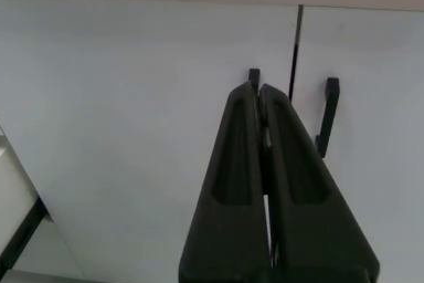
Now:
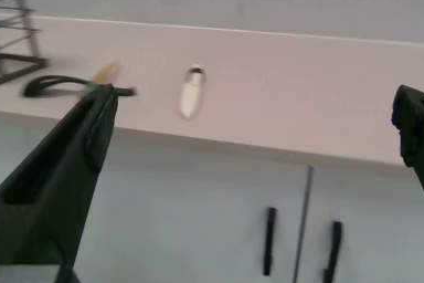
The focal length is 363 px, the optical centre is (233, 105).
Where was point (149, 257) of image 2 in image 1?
[116, 143]
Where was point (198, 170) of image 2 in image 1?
[156, 27]
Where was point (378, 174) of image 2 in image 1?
[388, 6]
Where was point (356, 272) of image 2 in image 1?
[353, 136]
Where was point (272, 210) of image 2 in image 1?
[254, 72]
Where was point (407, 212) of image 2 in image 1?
[421, 56]
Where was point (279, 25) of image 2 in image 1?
out of view
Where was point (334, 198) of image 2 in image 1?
[330, 46]
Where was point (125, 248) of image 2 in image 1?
[87, 136]
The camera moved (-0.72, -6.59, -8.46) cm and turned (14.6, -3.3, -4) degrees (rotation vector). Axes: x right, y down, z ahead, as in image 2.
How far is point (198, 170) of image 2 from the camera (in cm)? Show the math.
Match in image 1: (156, 27)
Lens distortion: small
Without the rotation = (156, 27) rotated by (-14.6, 3.3, 4) degrees = (181, 117)
Disparity in y = 117 − 170 = -53 px
Pixels from centre = 117 − 105 = 12 px
Depth = (focal length × move down − pixels from centre × move ahead) ÷ disparity = (363 × (-6.59) − 12 × (-8.46)) ÷ (-53) = (-2392.17 − (-101.52)) ÷ (-53) = -2290.65 ÷ (-53) = 43.2 cm
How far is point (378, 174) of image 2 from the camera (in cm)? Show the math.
Match in image 1: (388, 6)
Lens distortion: small
Without the rotation = (388, 6) rotated by (-14.6, 3.3, 4) degrees = (411, 111)
Disparity in y = 111 − 174 = -63 px
Pixels from centre = 111 − 105 = 6 px
Depth = (focal length × move down − pixels from centre × move ahead) ÷ disparity = (363 × (-6.59) − 6 × (-8.46)) ÷ (-63) = (-2392.17 − (-50.76)) ÷ (-63) = -2341.41 ÷ (-63) = 37.2 cm
